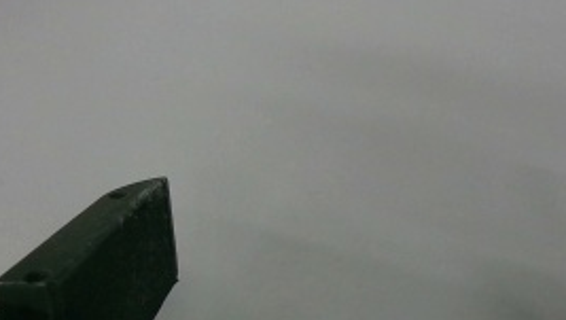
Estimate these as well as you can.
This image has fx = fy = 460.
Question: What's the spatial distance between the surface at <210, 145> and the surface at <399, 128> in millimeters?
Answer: 57

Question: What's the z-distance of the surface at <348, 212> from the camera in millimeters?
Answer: 125

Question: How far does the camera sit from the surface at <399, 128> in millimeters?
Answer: 138

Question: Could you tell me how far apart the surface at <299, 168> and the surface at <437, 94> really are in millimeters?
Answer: 51

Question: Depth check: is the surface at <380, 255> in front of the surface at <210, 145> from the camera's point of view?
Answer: yes

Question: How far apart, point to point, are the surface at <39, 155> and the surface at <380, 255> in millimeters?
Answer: 105

